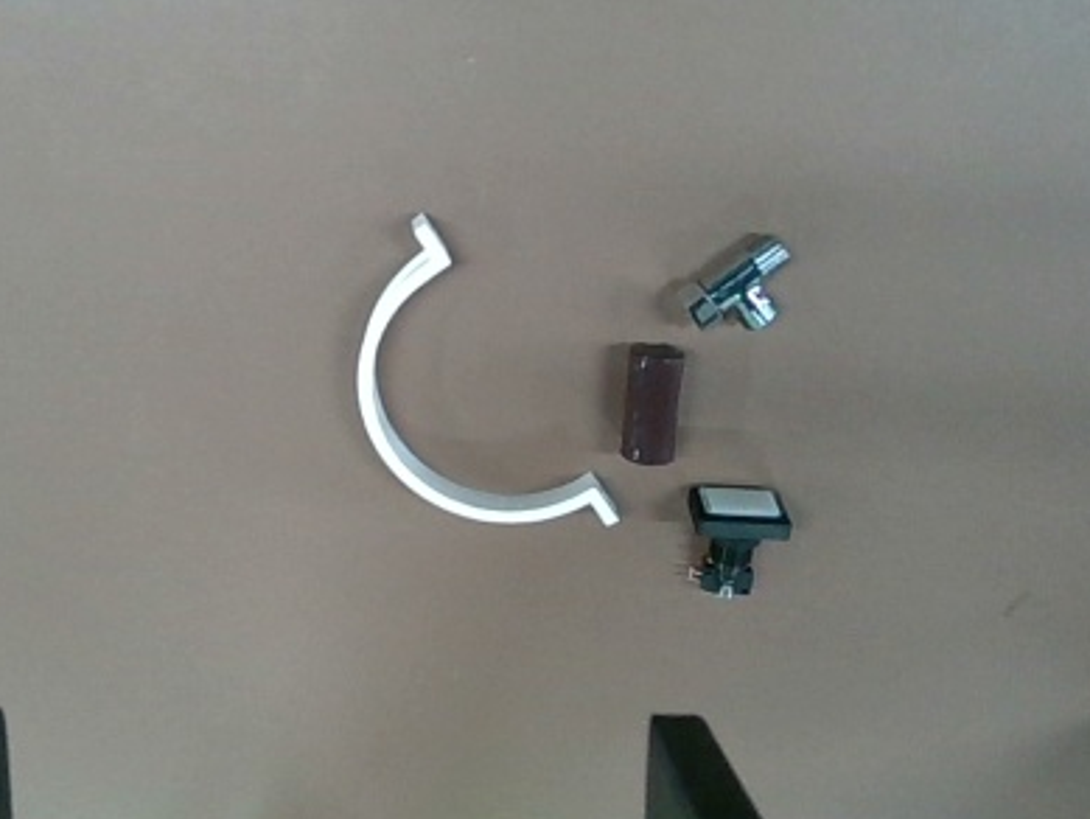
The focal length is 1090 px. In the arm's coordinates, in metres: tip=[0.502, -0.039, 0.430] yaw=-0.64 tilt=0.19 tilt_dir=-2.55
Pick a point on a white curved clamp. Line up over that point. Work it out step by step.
White curved clamp: at (477, 506)
Where the gripper would land: (428, 268)
Offset right in the image ≈ 0.027 m
Offset up in the image ≈ -0.135 m
Image right, in the arm's axes = (cos(yaw), sin(yaw)) = (cos(-0.64), sin(-0.64)) = (0.802, -0.597)
Image up, in the arm's axes = (-sin(yaw), cos(yaw)) = (0.597, 0.802)
Move = offset right × image right + offset up × image up = 0.027 × (0.802, -0.597) + (-0.135) × (0.597, 0.802) = (-0.059, -0.124) m
Goal = tip + move = (0.502, -0.039) + (-0.059, -0.124) = (0.443, -0.163) m
Length of the move = √((-0.059)² + (-0.124)²) = 0.137 m
Lined up already (within 0.02 m)? 0.137 ≥ 0.02, so no
